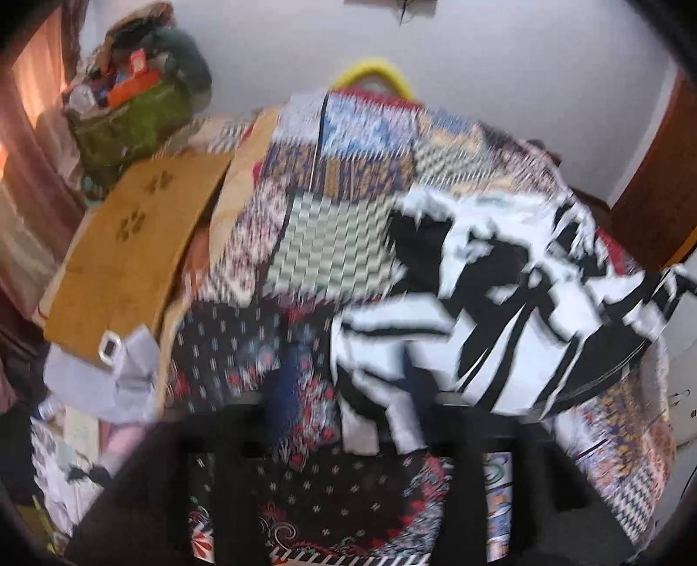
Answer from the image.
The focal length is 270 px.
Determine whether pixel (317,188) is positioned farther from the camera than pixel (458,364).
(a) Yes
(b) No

(a) Yes

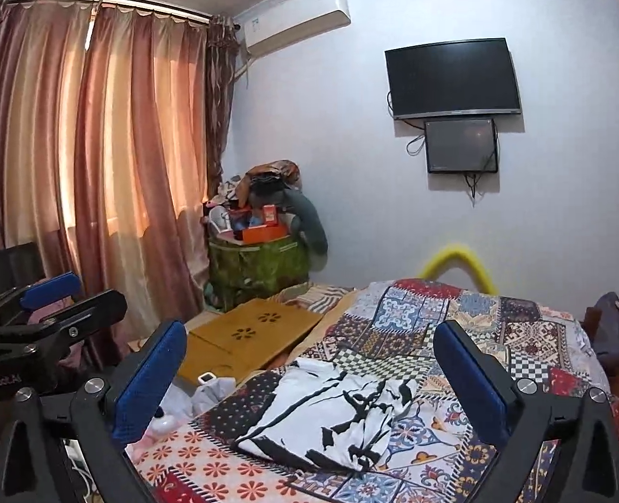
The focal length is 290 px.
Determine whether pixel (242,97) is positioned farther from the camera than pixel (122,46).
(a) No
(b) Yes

(b) Yes

